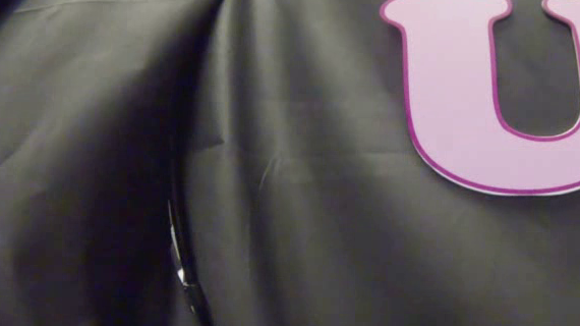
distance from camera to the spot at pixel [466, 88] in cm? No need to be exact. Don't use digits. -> Twenty-eight centimetres.
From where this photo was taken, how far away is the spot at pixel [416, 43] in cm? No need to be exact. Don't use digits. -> Thirty centimetres.
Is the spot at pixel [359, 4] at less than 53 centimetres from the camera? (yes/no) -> Yes.
